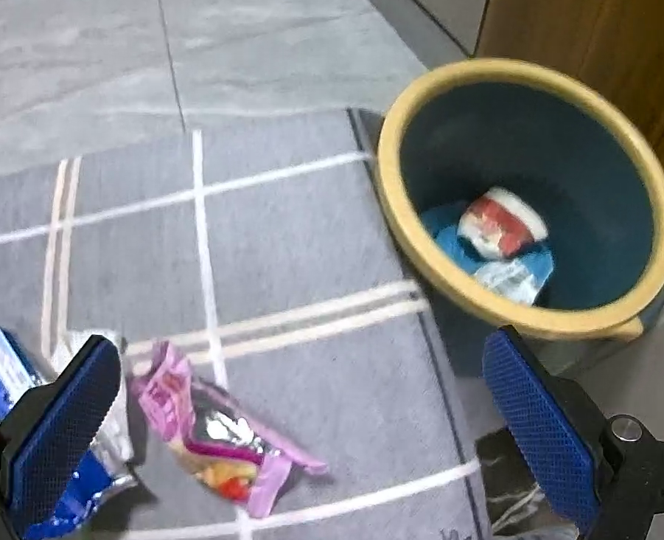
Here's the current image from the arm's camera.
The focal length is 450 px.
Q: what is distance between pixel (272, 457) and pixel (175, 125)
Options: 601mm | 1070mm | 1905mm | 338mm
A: 601mm
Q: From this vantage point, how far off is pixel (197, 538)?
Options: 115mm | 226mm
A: 226mm
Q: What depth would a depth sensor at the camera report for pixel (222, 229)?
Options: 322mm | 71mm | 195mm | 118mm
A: 322mm
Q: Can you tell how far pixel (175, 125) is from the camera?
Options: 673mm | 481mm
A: 673mm
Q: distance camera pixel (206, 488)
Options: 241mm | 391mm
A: 241mm
